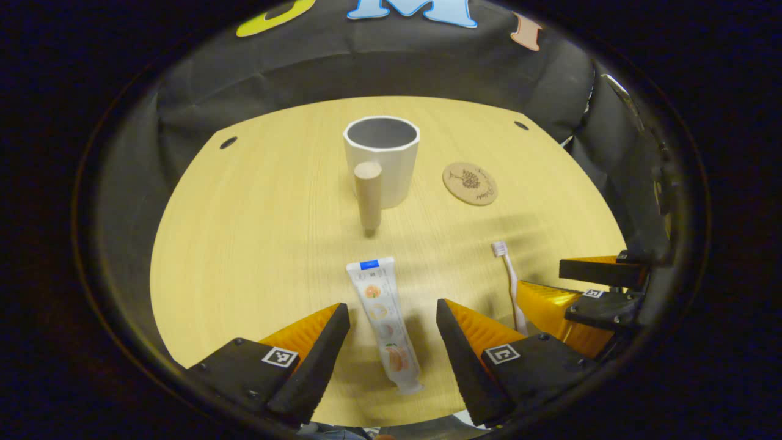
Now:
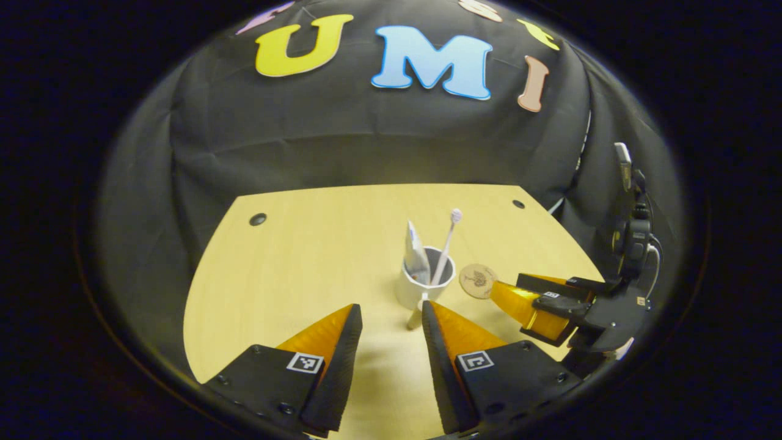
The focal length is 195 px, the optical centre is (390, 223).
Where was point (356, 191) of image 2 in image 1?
[333, 107]
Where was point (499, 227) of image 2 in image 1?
[498, 139]
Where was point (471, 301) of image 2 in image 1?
[460, 207]
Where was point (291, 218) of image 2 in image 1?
[261, 138]
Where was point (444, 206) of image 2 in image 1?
[432, 116]
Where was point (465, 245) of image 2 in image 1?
[454, 146]
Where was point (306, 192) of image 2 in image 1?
[282, 116]
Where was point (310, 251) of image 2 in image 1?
[270, 160]
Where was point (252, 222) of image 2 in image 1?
[222, 146]
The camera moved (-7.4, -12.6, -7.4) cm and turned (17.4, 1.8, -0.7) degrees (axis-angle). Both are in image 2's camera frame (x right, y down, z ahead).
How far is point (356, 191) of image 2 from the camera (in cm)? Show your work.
Match in image 1: (333, 107)
Lens distortion: too large to triangulate
Depth by eye ≈ 68.2 cm
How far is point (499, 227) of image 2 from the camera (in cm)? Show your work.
Match in image 1: (498, 139)
Lens distortion: too large to triangulate
Depth by eye ≈ 56.7 cm
